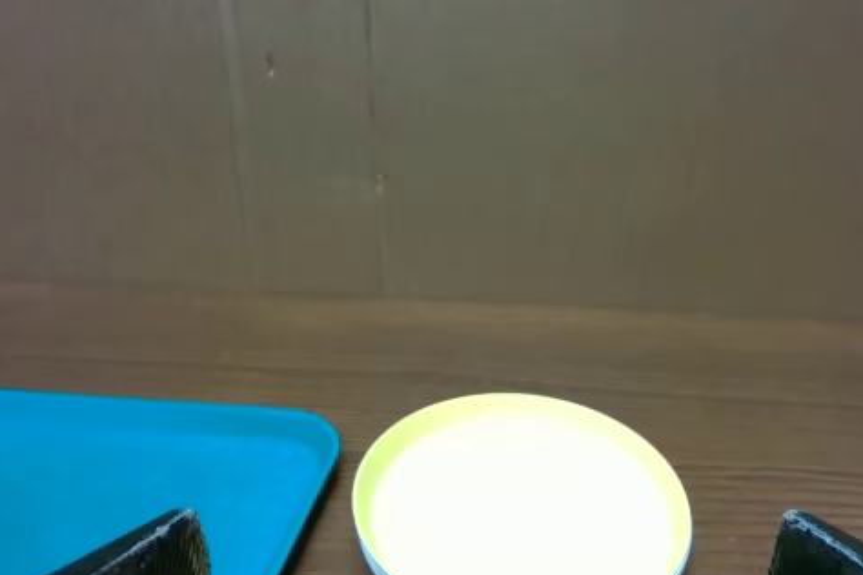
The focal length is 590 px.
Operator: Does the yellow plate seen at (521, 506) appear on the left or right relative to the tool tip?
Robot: right
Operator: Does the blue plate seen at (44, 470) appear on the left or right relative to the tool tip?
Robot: left
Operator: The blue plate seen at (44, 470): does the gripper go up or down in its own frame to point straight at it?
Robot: down
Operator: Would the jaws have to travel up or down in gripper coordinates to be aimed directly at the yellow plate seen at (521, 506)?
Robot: down
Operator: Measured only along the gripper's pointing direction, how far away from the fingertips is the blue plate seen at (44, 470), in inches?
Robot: roughly 9.1in
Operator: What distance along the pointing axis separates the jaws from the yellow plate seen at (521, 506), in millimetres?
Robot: roughly 194mm
